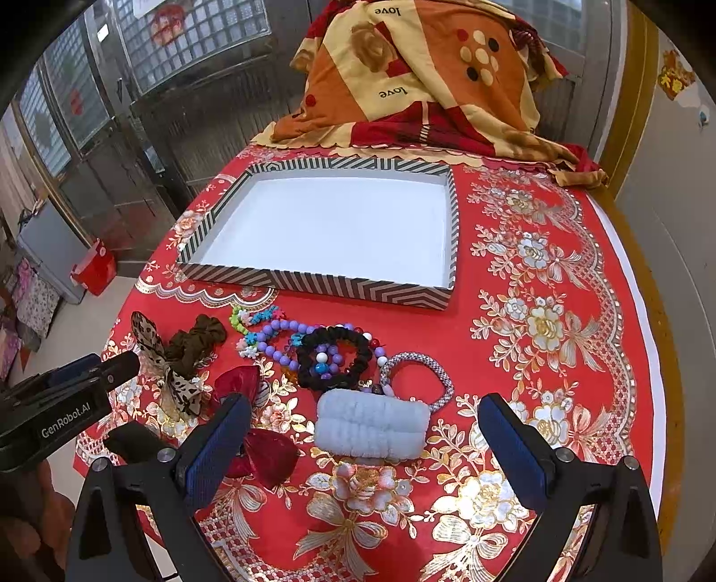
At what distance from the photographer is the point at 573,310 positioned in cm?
24.8

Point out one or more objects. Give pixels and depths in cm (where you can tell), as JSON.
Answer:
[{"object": "fluffy pale-blue band", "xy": [370, 431]}, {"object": "black scrunchie", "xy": [334, 357], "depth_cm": 24.1}, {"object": "empty striped tray", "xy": [358, 287], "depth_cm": 25.6}]

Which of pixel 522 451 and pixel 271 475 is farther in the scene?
pixel 271 475

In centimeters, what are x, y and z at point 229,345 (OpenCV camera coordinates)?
(-13.7, 2.9, 26.5)

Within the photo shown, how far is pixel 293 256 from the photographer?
31.6 cm

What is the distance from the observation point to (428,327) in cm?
25.7

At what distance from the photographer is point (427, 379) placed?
0.759 feet

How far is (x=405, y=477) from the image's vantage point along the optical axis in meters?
0.192

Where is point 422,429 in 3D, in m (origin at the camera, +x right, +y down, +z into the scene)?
(0.043, 0.077, 0.178)

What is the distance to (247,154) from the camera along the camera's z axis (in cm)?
49.5

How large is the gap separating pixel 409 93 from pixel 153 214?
132.6 centimetres

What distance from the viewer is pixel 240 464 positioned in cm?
18.9

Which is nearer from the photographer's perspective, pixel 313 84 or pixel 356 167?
pixel 356 167

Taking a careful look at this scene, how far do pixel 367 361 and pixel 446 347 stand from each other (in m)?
0.076

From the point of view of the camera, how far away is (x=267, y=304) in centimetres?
28.6

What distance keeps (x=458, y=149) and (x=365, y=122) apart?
190 mm

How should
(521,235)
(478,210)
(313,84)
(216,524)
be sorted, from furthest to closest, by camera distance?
(313,84), (478,210), (521,235), (216,524)

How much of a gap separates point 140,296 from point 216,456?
0.374 metres
